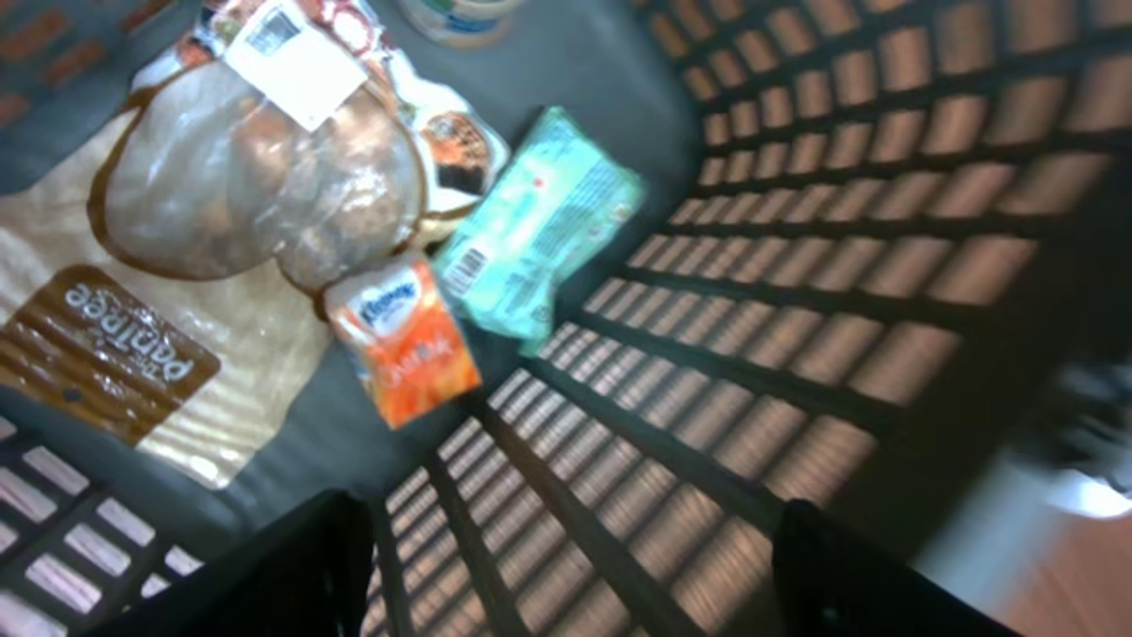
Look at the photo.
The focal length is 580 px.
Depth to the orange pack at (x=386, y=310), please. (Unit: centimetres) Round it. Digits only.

26

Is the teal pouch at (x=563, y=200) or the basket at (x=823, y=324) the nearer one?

basket

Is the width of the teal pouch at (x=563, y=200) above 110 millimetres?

no

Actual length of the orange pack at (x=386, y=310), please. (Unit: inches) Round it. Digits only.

3

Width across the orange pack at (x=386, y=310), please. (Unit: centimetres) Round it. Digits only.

5

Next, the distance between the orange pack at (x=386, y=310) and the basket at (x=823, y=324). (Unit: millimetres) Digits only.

182

